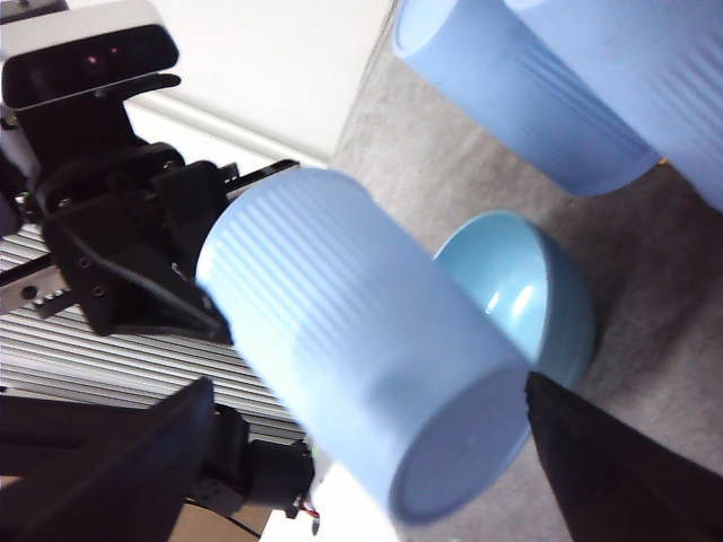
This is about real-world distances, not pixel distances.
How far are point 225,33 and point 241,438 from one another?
0.74 meters

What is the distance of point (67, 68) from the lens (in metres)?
0.18

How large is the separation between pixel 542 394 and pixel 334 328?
0.200 feet

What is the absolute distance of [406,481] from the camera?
0.14 meters

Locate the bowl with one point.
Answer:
[542, 294]

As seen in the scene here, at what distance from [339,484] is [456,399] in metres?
0.37

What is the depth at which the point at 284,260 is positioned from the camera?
15.8 centimetres

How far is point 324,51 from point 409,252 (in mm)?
837

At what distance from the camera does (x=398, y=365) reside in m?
0.14

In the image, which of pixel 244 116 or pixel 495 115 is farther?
pixel 244 116

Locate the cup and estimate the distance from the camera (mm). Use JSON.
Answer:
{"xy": [351, 340], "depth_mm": 145}

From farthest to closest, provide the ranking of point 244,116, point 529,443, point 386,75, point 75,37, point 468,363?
point 244,116 → point 386,75 → point 529,443 → point 75,37 → point 468,363

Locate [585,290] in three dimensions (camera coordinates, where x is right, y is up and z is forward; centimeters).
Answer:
(10.3, -1.0, 24.4)

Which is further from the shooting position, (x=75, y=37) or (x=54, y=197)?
(x=54, y=197)

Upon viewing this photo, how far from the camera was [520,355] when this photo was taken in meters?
0.15

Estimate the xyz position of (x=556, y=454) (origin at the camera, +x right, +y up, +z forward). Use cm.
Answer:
(3.8, -3.8, 10.6)

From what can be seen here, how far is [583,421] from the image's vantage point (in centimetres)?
9.5

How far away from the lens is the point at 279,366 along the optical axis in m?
0.16

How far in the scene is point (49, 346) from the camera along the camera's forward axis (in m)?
1.25
